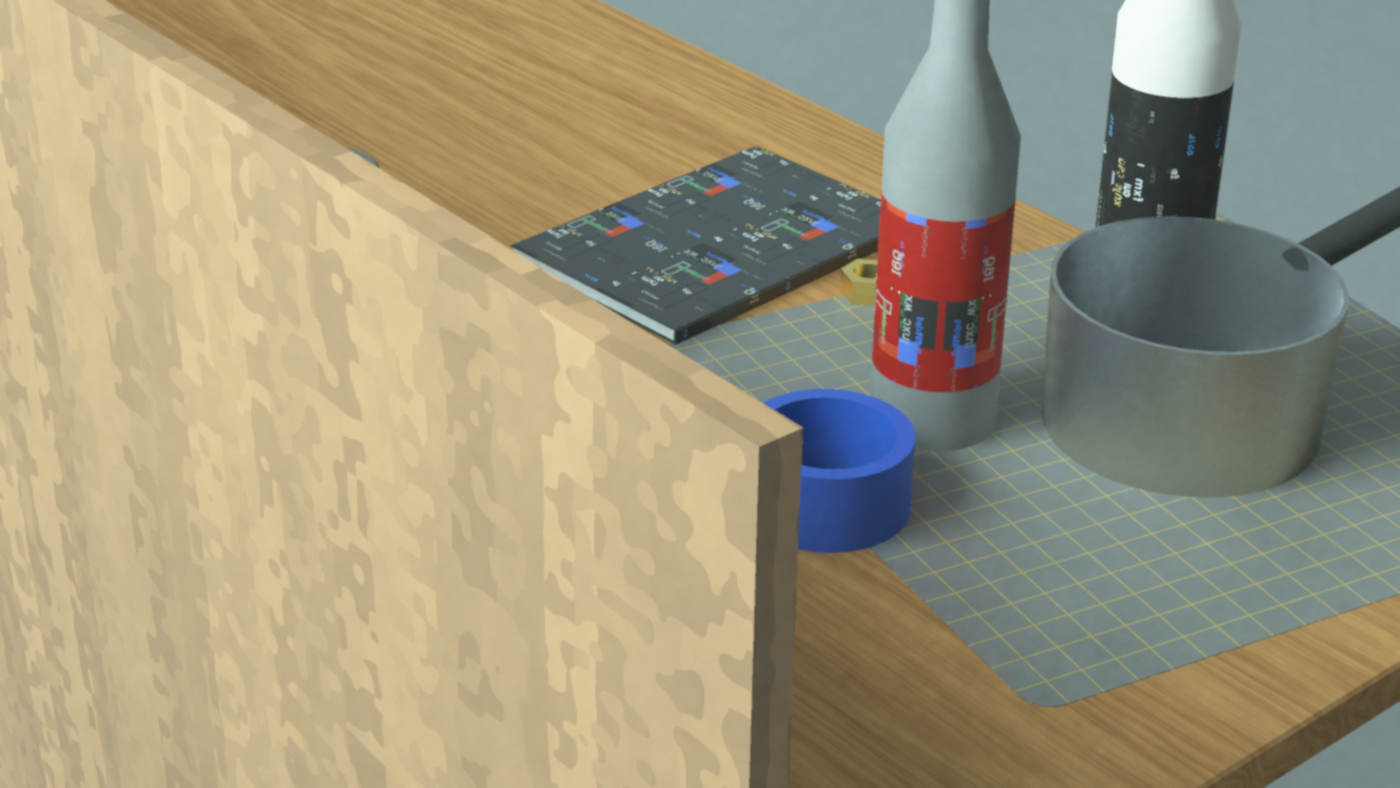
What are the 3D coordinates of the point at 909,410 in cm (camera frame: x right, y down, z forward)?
(12.2, 1.0, 139.1)

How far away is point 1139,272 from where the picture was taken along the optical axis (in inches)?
57.85

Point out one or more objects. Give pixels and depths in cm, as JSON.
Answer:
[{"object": "pot", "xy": [1203, 305], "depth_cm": 147.9}]

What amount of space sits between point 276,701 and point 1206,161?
0.677 metres

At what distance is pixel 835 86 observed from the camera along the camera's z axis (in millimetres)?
3441

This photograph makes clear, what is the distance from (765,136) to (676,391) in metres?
0.958

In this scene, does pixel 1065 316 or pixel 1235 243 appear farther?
pixel 1235 243

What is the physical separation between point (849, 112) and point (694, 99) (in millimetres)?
1550

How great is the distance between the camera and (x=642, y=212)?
1.643 metres

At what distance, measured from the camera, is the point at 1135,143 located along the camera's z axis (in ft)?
4.924

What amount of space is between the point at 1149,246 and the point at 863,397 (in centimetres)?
22.8

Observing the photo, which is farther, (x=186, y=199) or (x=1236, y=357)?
(x=1236, y=357)

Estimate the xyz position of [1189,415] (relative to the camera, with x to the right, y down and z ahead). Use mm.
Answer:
(273, 12, 1333)

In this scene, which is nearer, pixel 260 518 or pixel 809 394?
pixel 260 518

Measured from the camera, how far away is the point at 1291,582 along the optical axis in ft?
4.231

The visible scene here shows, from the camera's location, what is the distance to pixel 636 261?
158.0 cm

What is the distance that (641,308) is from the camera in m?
1.524

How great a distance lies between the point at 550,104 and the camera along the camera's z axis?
1.825m
